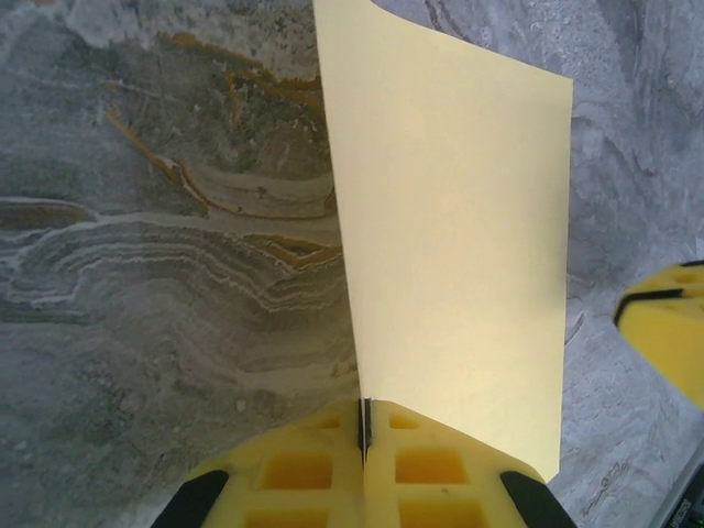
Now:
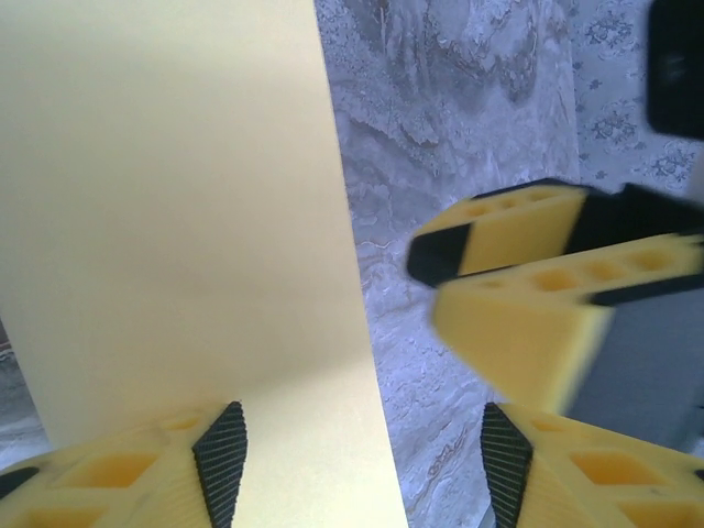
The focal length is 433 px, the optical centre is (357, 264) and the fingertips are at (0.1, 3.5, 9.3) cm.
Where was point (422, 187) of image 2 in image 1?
[638, 210]
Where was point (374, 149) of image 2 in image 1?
[614, 166]
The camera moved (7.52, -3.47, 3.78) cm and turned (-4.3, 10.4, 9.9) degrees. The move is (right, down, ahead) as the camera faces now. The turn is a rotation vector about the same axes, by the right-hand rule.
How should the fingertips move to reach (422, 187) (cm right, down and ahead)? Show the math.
Match in image 1: (638, 210)
Lens distortion: small
With the camera's turn undone = (638, 210) rotated by (4.3, -10.4, -9.9) degrees = (526, 145)
Parallax in x = 526 − 422 = 104 px
Pixels from centre = 526 − 357 = 169 px
Depth = (focal length × move right − pixels from centre × move ahead) ÷ parallax = (433 × 7.52 − 169 × 3.78) ÷ 104 = (3256.16 − 638.82) ÷ 104 = 2617.34 ÷ 104 = 25.2 cm
Right of the camera = (x − centre x) × depth ÷ focal length = (422 − 357) × 25.2 ÷ 433 = 3.8 cm
Down from the camera = (y − centre y) × depth ÷ focal length = (187 − 264) × 25.2 ÷ 433 = -4.5 cm
From the fingertips = (right, down, depth) − fingertips = (3.8, -4.5, 25.2) − (0.1, 3.5, 9.3) = (3.7, -8.0, 15.9) cm
Is that point where the fingertips would close? no
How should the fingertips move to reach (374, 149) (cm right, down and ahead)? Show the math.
Match in image 1: (614, 166)
Lens distortion: small
With the camera's turn undone = (614, 166) rotated by (4.3, -10.4, -9.9) degrees = (500, 107)
Parallax in x = 500 − 374 = 126 px
Pixels from centre = 500 − 357 = 143 px
Depth = (focal length × move right − pixels from centre × move ahead) ÷ parallax = (433 × 7.52 − 143 × 3.78) ÷ 126 = (3256.16 − 540.54) ÷ 126 = 2715.62 ÷ 126 = 21.6 cm
Right of the camera = (x − centre x) × depth ÷ focal length = (374 − 357) × 21.6 ÷ 433 = 0.8 cm
Down from the camera = (y − centre y) × depth ÷ focal length = (149 − 264) × 21.6 ÷ 433 = -5.7 cm
From the fingertips = (right, down, depth) − fingertips = (0.8, -5.7, 21.6) − (0.1, 3.5, 9.3) = (0.7, -9.2, 12.3) cm
Is that point where the fingertips would close? no
